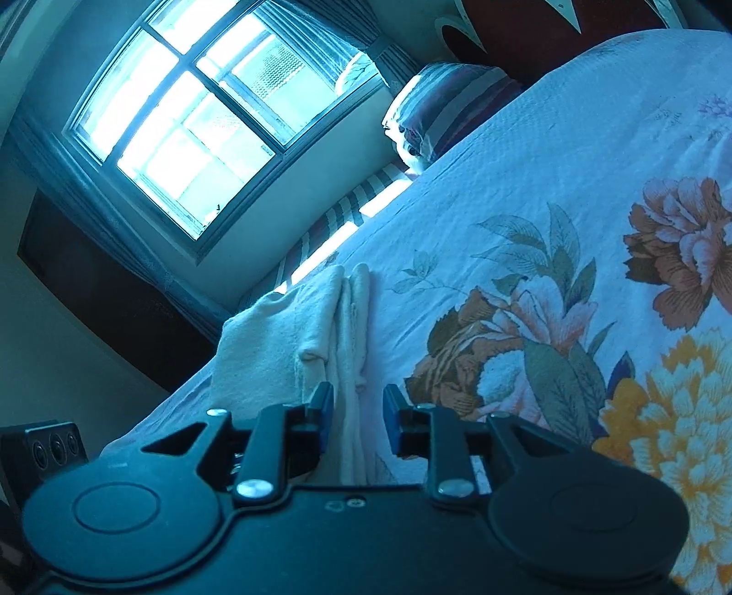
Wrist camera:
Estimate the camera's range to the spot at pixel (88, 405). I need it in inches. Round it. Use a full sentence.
The camera is separated from the spot at pixel (88, 405) by 75 inches.
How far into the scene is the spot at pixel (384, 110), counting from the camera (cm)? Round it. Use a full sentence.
The range from the camera to the spot at pixel (384, 110) is 163 centimetres.
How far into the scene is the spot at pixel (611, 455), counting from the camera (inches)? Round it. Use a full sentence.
The camera sees the spot at pixel (611, 455) at a depth of 4 inches.
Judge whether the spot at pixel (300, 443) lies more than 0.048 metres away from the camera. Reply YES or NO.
YES
